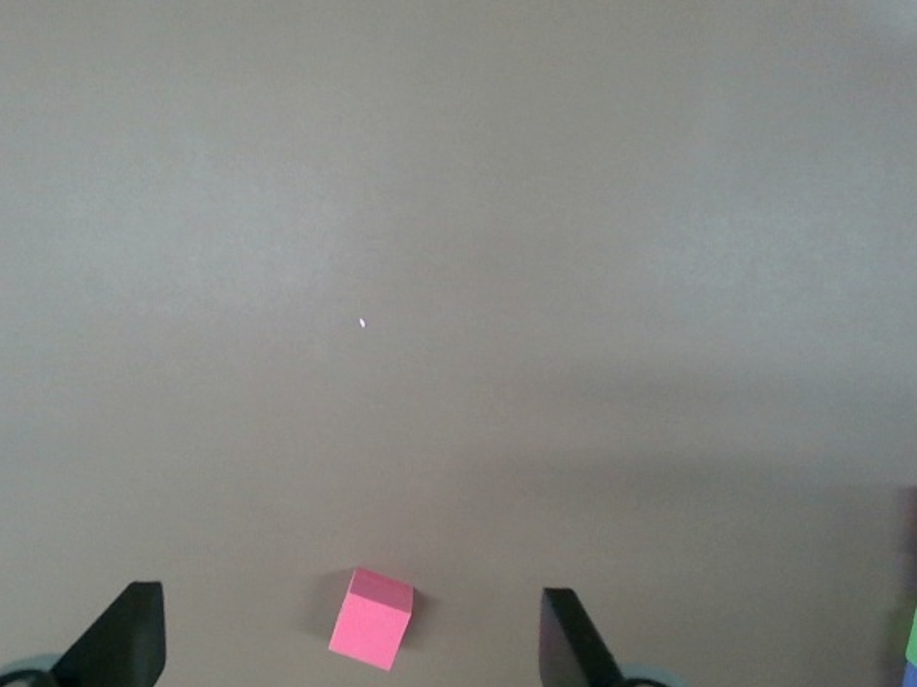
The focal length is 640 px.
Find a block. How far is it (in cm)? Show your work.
Position in the image: (379, 603)
Opposite edges: (359, 659), (387, 578)
Size in the image = √((387 − 359)² + (659 − 578)²) = 86 px
Real size ≈ 7.8 cm
Depth = focal length × real size ÷ size in the image = 640 × 7.8 ÷ 86 = 58.0 cm
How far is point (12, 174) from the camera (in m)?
0.60
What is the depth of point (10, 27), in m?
0.59
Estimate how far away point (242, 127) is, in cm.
59.0
